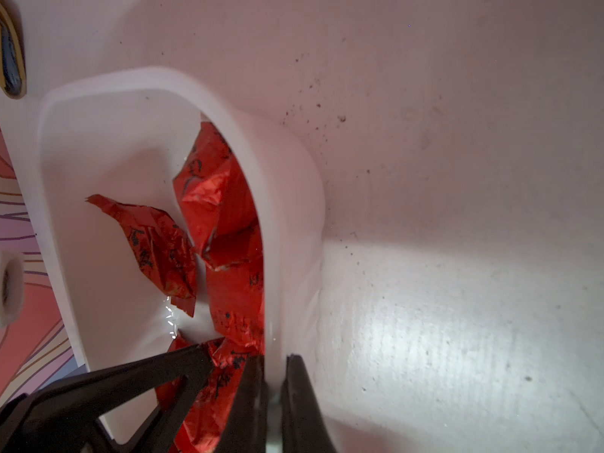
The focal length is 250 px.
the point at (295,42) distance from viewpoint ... 11.6 cm
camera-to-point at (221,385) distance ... 15.7 cm
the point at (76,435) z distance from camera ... 11.2 cm
